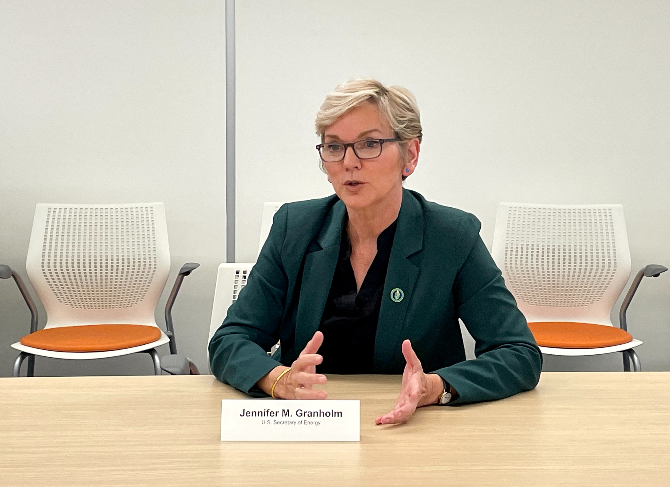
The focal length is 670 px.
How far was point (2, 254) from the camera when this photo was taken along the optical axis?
12.7ft

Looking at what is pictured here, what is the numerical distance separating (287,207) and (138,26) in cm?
245

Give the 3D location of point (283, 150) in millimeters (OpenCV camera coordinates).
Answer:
(-298, -533, 3865)

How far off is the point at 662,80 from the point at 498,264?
149 cm

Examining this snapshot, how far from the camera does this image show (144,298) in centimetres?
360

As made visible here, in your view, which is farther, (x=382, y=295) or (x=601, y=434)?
(x=382, y=295)

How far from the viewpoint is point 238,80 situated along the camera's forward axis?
3.83 meters

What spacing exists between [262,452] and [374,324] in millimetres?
674

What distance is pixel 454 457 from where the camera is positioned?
112 cm

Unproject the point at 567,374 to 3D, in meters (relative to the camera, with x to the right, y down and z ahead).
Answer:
(0.57, 0.32, 1.65)

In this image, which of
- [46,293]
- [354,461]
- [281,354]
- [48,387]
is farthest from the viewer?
[46,293]

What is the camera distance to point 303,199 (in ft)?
13.0

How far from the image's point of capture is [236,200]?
3.88 m

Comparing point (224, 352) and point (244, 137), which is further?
point (244, 137)

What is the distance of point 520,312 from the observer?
1618 mm

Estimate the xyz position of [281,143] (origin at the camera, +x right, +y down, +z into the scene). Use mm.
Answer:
(-308, -573, 3861)

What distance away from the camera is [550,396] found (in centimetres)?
147

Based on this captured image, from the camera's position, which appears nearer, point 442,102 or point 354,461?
point 354,461

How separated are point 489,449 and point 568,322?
2.48 metres

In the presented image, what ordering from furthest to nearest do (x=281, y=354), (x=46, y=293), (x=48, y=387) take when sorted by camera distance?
(x=46, y=293), (x=281, y=354), (x=48, y=387)

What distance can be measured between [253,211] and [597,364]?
87.2 inches

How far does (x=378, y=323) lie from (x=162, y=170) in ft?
8.49

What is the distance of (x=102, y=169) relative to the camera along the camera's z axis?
12.8 feet
